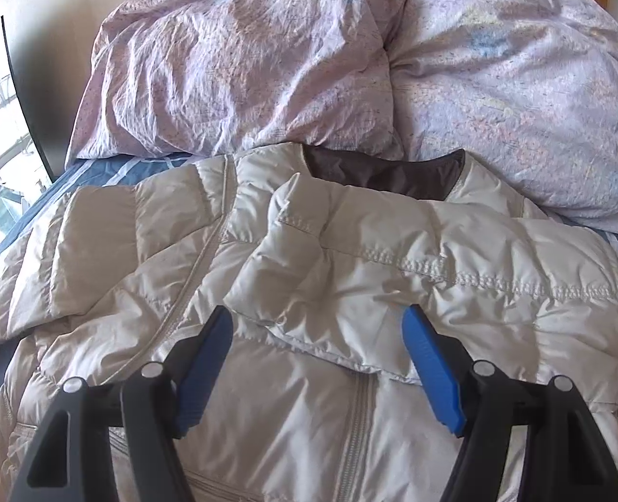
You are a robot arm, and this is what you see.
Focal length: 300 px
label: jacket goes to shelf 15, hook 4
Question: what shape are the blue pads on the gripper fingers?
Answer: they look like flat, roughly rectangular blocks.

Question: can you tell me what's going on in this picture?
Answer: a robot gripper with two black and blue fingers is held over a shiny beige padded jacket lying on a bed, with patterned pillows behind it.

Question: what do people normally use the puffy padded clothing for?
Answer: keeping warm in cold weather

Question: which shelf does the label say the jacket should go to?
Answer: shelf 15

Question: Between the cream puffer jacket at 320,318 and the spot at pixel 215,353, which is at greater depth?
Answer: The cream puffer jacket at 320,318.

